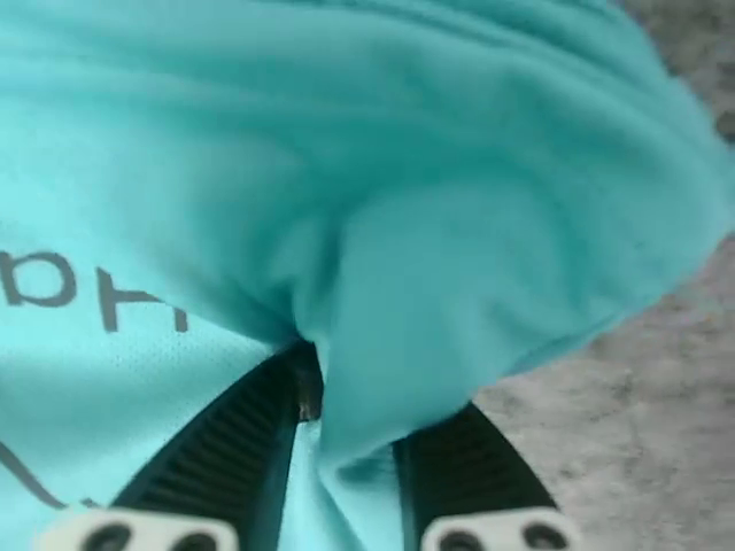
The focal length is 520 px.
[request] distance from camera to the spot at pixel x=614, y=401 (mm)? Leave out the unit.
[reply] 137
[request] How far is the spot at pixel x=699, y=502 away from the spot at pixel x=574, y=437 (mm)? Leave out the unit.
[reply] 56
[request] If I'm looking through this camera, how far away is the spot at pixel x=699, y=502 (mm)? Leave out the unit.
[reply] 163
